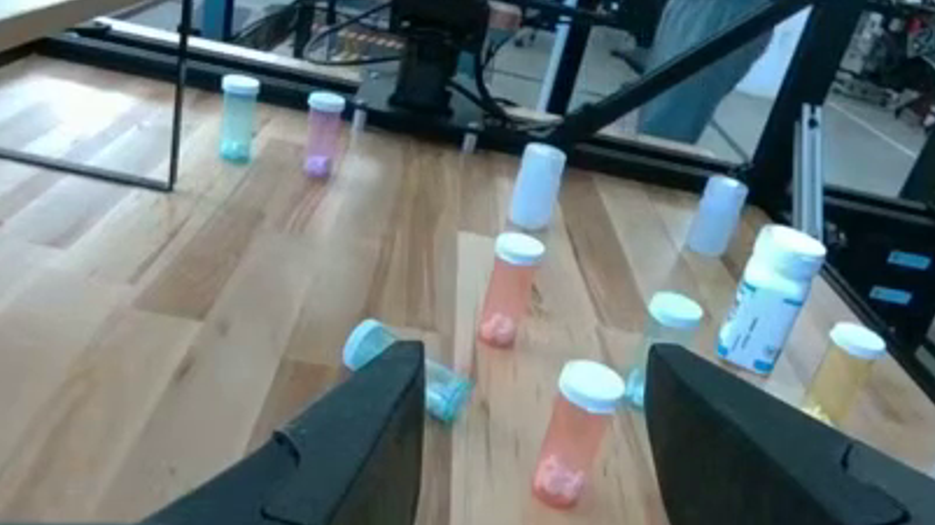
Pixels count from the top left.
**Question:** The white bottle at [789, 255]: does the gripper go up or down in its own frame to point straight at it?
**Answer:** Shift down.

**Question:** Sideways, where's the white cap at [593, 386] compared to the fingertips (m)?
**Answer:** Estimate: 0.035 metres right.

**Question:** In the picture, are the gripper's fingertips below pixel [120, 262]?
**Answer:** Yes.

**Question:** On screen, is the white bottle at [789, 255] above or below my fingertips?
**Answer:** The white bottle at [789, 255] appears above the fingertips in the picture.

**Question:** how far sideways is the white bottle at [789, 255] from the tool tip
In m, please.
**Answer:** 0.171 metres right or so.

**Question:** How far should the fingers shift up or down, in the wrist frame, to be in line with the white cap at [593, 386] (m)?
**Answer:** 0.101 metres down relative to the gripper axis.

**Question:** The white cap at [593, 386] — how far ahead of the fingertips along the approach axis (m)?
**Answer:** It's 0.173 metres.

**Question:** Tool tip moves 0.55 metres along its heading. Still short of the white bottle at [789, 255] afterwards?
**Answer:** no

